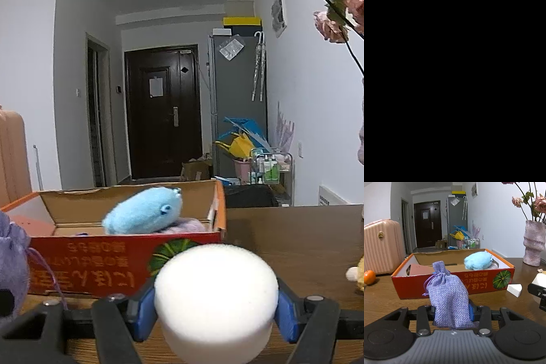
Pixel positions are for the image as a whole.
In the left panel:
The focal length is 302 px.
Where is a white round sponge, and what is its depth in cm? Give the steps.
Pixel: (216, 301)
Edges: (154, 304), (277, 304)
Size in the image = 277 - 154 = 123 px
Actual size ~ 5.0 cm
Distance = focal length * actual size / size in the image = 302 * 5.0 / 123 = 12.3 cm
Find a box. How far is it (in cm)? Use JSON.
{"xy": [119, 269], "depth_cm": 26.9}
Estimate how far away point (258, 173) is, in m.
1.999
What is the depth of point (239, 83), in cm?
276.9
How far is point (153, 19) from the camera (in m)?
3.855
